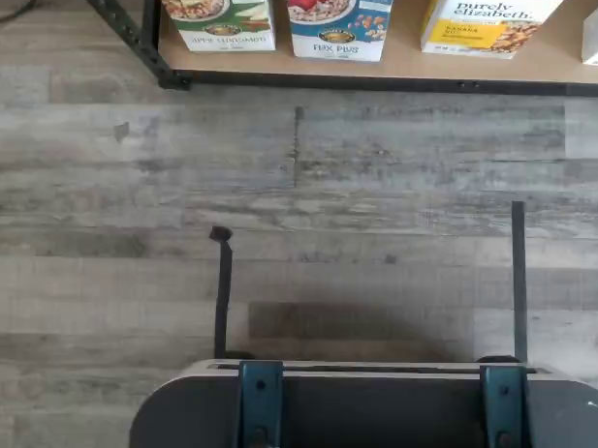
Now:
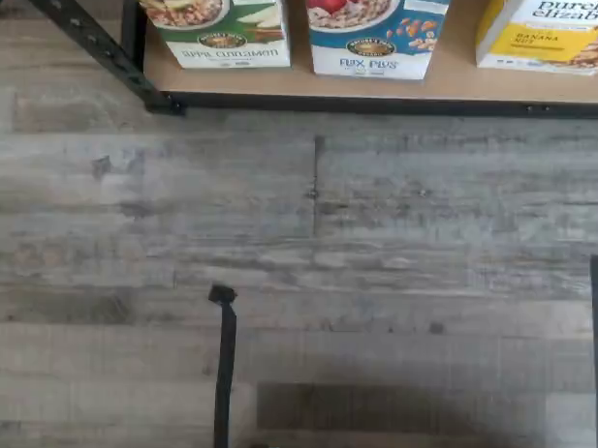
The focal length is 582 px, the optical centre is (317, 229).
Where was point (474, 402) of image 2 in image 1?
[419, 316]
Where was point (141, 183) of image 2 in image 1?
[155, 144]
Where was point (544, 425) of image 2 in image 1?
[473, 333]
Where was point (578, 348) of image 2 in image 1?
[500, 274]
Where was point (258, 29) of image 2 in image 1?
[250, 21]
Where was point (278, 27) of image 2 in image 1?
[266, 20]
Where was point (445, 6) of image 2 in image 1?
[389, 6]
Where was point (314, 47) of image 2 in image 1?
[293, 36]
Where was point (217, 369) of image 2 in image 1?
[217, 292]
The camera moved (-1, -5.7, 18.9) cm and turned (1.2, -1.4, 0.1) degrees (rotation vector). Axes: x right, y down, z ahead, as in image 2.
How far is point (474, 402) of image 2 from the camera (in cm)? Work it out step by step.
Same point in image 1: (419, 316)
Lens distortion: small
With the camera's turn undone = (419, 316) rotated by (-1.2, 1.4, -0.1) degrees = (434, 329)
Parallax in y = 329 − 402 = -73 px
Pixels from centre = 329 − 229 = 100 px
Depth = (focal length × move down − pixels from centre × move ahead) / parallax = (582 × (-5.7) − 100 × 18.9) / (-73) = (-3317.4 − 1890) / (-73) = -5207.4 / (-73) = 71.3 cm
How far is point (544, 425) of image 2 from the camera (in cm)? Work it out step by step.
Same point in image 1: (473, 333)
Lens distortion: small
With the camera's turn undone = (473, 333) rotated by (-1.2, 1.4, -0.1) degrees = (489, 346)
Parallax in y = 346 − 425 = -79 px
Pixels from centre = 346 − 229 = 117 px
Depth = (focal length × move down − pixels from centre × move ahead) / parallax = (582 × (-5.7) − 117 × 18.9) / (-79) = (-3317.4 − 2211.3) / (-79) = -5528.7 / (-79) = 70.0 cm
